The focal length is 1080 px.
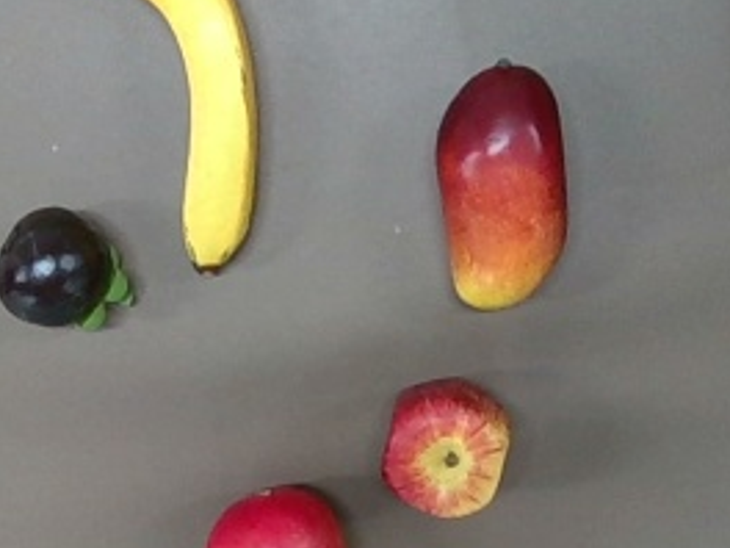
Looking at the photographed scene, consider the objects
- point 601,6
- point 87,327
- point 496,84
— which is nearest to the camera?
point 496,84

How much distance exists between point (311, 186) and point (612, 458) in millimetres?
223

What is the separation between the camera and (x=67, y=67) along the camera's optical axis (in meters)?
0.569

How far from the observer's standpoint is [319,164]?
57.4cm

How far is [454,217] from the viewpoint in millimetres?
534

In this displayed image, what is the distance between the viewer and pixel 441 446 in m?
0.538

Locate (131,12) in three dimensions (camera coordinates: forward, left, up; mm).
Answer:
(563, 124, 138)

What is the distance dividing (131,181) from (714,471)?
35.6 centimetres

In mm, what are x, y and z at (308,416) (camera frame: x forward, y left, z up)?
(597, 32, -80)

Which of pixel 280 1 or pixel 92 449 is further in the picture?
pixel 92 449

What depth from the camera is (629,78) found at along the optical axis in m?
0.561

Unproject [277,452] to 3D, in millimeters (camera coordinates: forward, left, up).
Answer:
(601, 50, -101)

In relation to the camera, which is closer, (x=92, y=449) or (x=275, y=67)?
(x=275, y=67)

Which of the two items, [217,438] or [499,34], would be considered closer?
[499,34]

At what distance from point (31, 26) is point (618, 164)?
1.044ft

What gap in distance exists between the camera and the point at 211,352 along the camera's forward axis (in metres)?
0.592

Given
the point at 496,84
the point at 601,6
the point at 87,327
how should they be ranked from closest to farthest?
the point at 496,84, the point at 601,6, the point at 87,327

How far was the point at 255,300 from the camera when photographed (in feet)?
1.926

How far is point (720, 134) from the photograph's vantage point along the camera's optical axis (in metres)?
0.564

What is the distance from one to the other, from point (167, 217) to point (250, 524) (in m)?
0.170

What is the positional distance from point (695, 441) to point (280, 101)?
29.1 cm

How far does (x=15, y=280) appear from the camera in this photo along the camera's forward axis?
535 mm

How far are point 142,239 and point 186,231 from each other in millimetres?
40
